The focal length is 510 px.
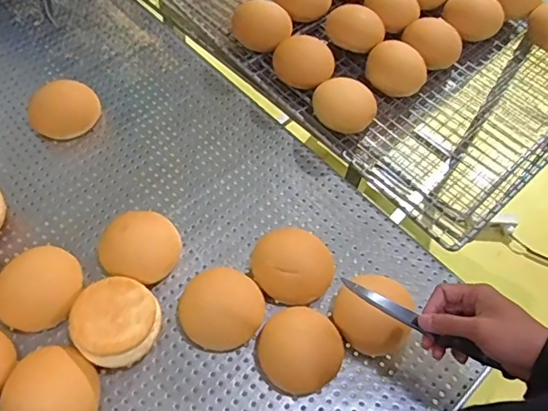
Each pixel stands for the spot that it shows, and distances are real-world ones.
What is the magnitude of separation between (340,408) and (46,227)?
17.48 inches

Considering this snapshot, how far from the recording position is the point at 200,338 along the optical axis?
603mm

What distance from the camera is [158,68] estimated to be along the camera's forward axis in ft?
2.755

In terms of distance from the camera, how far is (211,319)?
1.916 feet

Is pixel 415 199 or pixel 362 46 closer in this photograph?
pixel 415 199

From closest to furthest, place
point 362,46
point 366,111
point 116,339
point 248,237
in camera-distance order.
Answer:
1. point 116,339
2. point 248,237
3. point 366,111
4. point 362,46

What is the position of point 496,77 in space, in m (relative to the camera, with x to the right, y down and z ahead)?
(0.378, -0.218, 0.864)

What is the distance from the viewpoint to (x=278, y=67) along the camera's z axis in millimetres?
849

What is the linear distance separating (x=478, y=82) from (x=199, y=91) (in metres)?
0.465

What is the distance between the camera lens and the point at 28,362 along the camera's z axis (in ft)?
1.762

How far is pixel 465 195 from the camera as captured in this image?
73.4cm

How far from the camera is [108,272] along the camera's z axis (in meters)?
0.635

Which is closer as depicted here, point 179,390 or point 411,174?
point 179,390

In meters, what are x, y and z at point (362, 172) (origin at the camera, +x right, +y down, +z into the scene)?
(0.130, -0.048, 0.745)

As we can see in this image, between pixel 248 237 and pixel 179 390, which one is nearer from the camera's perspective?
pixel 179 390

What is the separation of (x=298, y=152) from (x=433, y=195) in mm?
205

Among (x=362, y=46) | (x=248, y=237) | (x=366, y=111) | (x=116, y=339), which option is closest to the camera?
(x=116, y=339)

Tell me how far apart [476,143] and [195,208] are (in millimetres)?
444

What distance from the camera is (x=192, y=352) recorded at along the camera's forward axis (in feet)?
2.001

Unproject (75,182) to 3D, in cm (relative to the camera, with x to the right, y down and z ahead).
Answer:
(-28.3, -3.3, 72.4)

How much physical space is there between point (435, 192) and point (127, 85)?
1.653ft

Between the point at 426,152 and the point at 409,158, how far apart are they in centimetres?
3.1

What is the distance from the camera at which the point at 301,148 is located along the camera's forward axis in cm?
76.7
